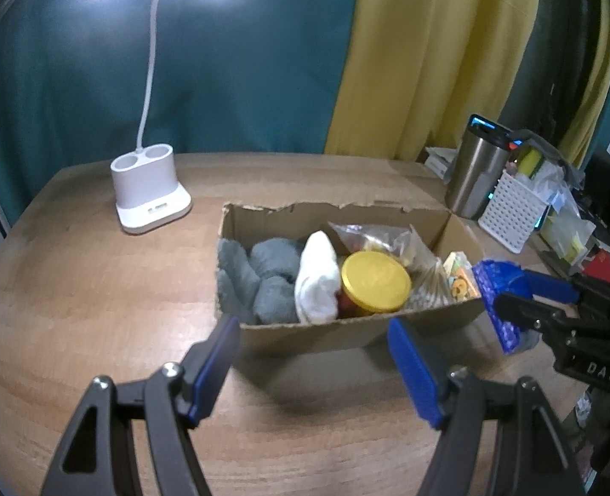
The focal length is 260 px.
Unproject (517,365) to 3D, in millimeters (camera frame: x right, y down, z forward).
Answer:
(245, 135, 204)

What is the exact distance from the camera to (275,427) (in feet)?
0.523

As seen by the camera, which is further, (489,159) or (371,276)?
(489,159)

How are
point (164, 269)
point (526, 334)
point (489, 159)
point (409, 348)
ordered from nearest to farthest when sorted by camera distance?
point (409, 348) < point (526, 334) < point (164, 269) < point (489, 159)

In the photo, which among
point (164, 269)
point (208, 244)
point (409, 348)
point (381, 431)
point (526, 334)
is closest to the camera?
point (409, 348)

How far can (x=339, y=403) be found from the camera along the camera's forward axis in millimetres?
179

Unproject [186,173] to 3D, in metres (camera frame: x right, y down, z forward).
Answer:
(-0.201, -0.126, 0.401)

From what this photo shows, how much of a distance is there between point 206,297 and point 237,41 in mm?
391

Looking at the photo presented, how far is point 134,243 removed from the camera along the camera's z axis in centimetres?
26.9

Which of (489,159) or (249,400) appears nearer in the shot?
(249,400)

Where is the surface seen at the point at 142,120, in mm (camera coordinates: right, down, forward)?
(-210, -164, 260)

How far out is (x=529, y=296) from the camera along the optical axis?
0.488 ft

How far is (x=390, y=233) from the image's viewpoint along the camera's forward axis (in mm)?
225

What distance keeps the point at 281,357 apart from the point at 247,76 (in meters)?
0.425

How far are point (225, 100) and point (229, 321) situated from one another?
1.394ft

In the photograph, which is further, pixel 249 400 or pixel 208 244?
pixel 208 244

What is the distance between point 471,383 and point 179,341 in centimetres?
21.5

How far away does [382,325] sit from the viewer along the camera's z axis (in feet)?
0.577

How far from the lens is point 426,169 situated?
21.68 inches

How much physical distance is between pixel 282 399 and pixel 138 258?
0.711 feet

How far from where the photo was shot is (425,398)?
0.068 meters

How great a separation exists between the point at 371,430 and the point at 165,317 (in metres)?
0.203

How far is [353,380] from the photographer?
0.640 ft
